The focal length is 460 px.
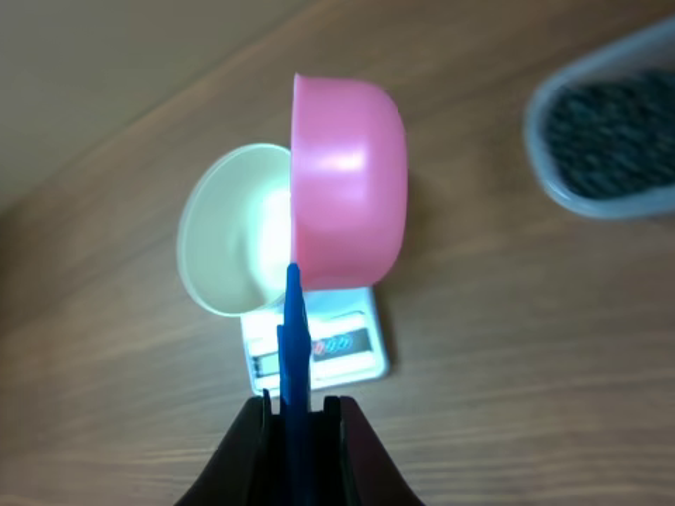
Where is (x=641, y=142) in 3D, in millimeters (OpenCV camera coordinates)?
(207, -75, 324)

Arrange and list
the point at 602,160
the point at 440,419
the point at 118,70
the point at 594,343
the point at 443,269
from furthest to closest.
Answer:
the point at 118,70, the point at 443,269, the point at 440,419, the point at 594,343, the point at 602,160

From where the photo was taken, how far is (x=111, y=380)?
2.054ft

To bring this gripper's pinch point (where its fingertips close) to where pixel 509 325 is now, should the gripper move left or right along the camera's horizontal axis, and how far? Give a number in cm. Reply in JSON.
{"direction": "right", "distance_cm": 15.1}

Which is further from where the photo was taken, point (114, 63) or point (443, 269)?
point (114, 63)

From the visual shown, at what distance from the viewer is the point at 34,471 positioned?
0.673 meters

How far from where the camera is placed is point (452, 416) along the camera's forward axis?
15.72 inches

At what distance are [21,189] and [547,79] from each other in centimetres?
92.4

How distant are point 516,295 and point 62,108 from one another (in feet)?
2.291

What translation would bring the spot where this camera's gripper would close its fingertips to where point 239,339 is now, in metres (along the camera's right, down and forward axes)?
(-0.108, 0.067, 0.434)

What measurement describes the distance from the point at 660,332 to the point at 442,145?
237 mm

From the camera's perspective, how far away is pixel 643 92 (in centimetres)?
33.6

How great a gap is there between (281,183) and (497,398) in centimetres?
28.2

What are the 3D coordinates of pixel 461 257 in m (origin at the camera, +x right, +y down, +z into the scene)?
(0.112, 0.004, 0.424)

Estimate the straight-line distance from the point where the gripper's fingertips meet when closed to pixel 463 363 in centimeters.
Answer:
33.6

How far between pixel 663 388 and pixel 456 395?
145 mm

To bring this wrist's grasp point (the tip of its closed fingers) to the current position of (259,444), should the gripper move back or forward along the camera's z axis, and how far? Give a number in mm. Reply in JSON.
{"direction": "back", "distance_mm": 22}

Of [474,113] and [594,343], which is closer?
[594,343]

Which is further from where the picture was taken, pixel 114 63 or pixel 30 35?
pixel 114 63

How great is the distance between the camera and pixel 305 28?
585 mm

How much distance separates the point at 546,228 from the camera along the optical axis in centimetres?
39.5

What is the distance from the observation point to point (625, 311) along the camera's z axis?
14.04 inches

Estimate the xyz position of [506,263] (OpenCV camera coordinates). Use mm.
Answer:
(145, 9, 404)

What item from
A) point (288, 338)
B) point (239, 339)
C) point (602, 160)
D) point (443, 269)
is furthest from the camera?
point (239, 339)

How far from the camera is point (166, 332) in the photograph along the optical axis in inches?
23.27

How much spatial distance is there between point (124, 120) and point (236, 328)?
434 mm

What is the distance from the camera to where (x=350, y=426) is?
77 mm
